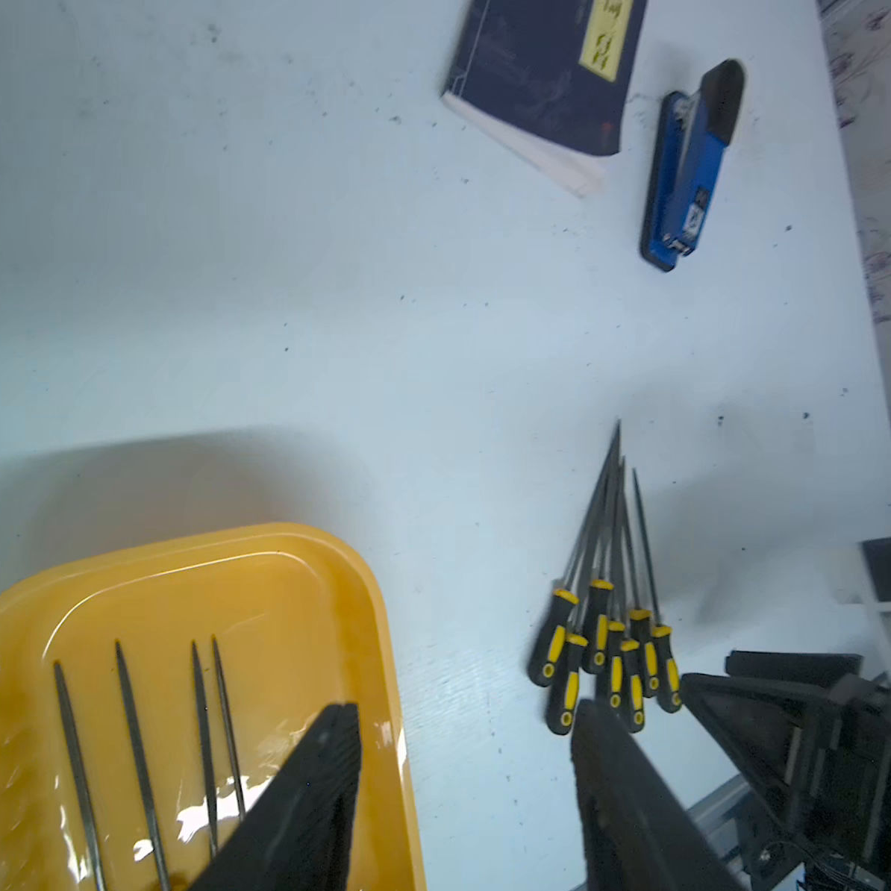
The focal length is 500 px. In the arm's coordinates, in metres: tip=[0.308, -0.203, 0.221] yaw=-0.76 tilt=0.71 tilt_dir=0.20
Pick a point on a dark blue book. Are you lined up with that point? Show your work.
Dark blue book: pixel (541, 69)
Spot straight below the gripper: (303, 572)
Error right in the image: about 0.158 m
Error up in the image: about 0.333 m
Image right, in the arm's axes = (cos(yaw), sin(yaw)) = (cos(-0.76), sin(-0.76)) = (0.725, -0.689)
Image up, in the arm's axes = (-sin(yaw), cos(yaw)) = (0.689, 0.725)
Move = error right * image right + error up * image up = 0.158 * (0.725, -0.689) + 0.333 * (0.689, 0.725) = (0.344, 0.133) m
Goal = tip + move = (0.308, -0.203) + (0.344, 0.133) = (0.652, -0.070) m
Distance to move = sqrt(0.344^2 + 0.133^2) = 0.369 m
Lined up (within 0.02 m)? 0.369 >= 0.02, so no
